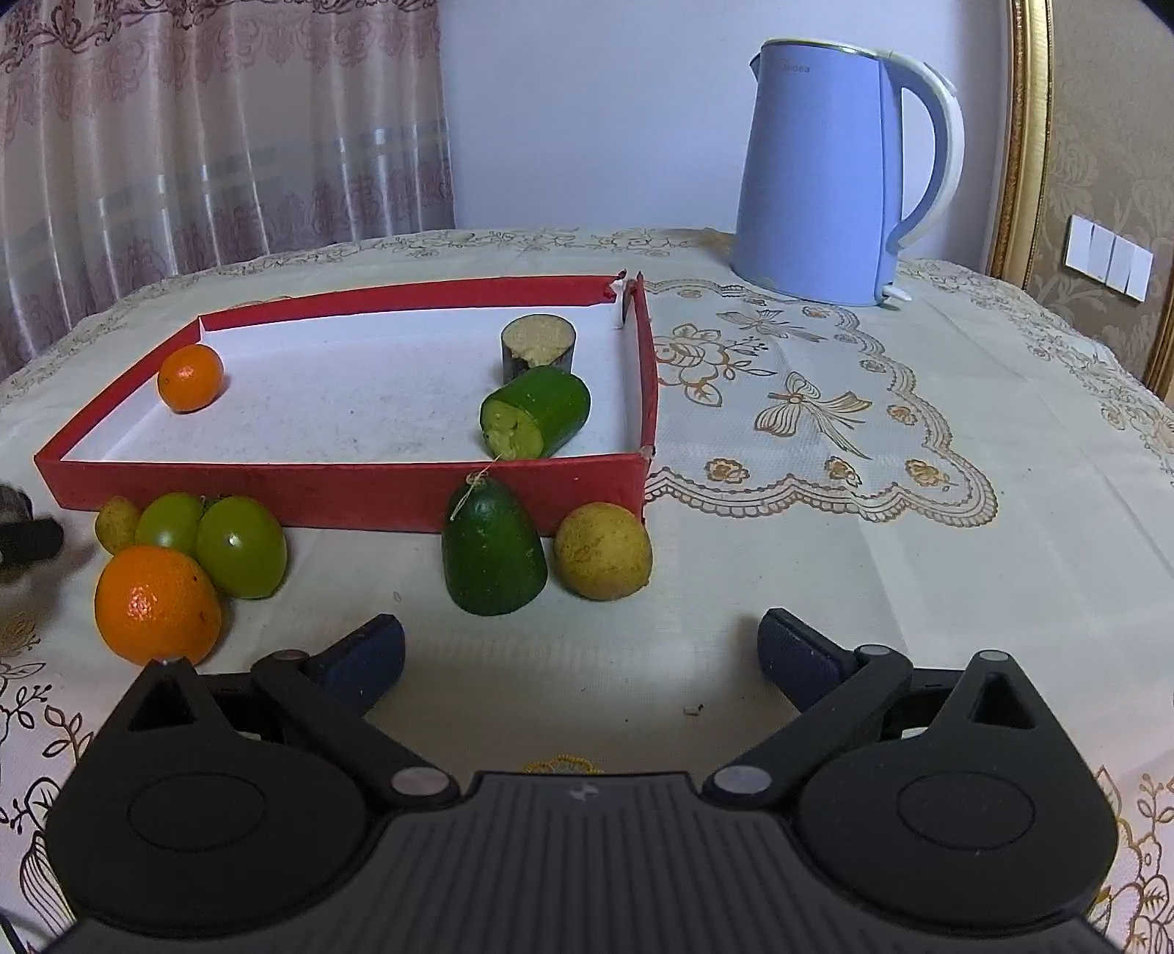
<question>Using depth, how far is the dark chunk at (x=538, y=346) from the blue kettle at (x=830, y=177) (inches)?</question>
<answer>Around 11.8in.</answer>
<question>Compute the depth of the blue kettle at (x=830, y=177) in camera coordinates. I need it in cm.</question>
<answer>The depth is 34.9cm.</answer>
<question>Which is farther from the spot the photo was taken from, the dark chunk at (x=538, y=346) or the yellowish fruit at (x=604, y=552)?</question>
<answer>That's the dark chunk.</answer>
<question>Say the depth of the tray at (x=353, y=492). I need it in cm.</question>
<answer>The tray at (x=353, y=492) sits about 17.3cm away.</answer>
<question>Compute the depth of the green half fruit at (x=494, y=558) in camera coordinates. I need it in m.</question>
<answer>Roughly 0.150m.</answer>
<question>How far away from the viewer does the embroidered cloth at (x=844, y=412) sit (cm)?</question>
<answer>25.5cm from the camera.</answer>
